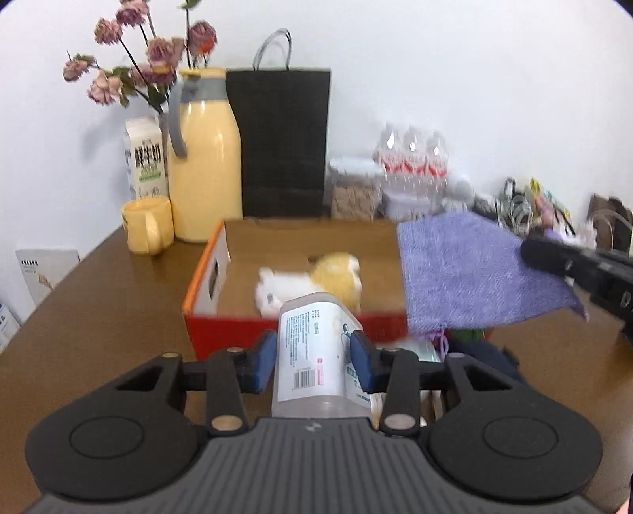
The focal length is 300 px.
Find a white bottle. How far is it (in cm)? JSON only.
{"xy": [317, 382], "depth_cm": 12.4}
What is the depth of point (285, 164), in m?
0.59
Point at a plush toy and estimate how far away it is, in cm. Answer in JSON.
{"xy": [335, 272], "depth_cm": 32.8}
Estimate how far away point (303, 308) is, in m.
0.16
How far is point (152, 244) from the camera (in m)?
0.42
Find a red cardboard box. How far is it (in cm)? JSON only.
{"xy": [260, 240], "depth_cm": 44.2}
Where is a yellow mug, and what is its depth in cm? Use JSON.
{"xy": [148, 222], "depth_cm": 41.6}
